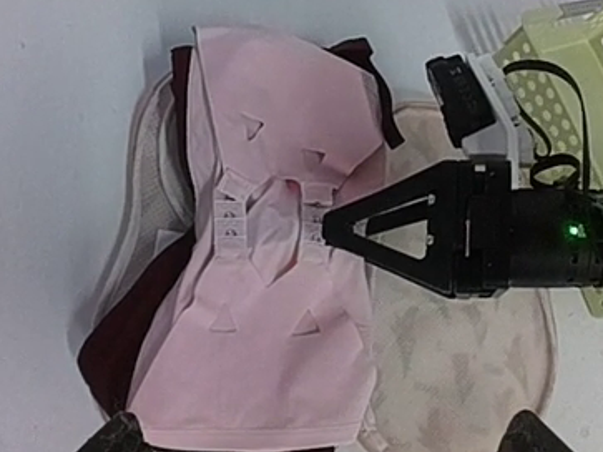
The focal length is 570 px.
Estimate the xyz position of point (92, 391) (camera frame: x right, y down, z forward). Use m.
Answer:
(-0.121, 0.098, 0.308)

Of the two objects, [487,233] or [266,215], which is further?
[266,215]

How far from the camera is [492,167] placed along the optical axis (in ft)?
0.906

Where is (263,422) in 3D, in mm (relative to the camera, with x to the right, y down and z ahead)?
(-23, 116, 321)

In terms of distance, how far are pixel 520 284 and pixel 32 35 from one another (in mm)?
375

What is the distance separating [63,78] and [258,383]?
251 millimetres

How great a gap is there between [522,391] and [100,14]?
45.5cm

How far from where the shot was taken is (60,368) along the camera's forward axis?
0.336m

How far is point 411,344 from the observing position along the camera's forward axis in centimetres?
41.7

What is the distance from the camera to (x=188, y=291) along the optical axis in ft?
1.040

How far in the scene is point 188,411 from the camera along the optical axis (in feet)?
0.996

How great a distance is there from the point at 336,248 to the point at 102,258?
0.505 ft

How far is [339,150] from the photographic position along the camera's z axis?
364 mm

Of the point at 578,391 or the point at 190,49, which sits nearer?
the point at 190,49

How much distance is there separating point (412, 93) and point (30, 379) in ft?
1.221

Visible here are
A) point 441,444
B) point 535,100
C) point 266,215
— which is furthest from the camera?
point 535,100

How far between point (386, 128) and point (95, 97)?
0.211 m

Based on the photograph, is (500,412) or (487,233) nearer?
(487,233)

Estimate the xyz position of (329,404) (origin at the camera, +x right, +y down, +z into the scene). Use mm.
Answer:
(16, 109, 335)

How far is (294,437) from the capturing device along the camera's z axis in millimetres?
322

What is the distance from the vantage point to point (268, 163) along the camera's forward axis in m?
0.343

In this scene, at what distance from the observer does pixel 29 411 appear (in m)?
0.323

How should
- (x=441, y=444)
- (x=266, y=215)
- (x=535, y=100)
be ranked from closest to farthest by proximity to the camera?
(x=266, y=215)
(x=441, y=444)
(x=535, y=100)
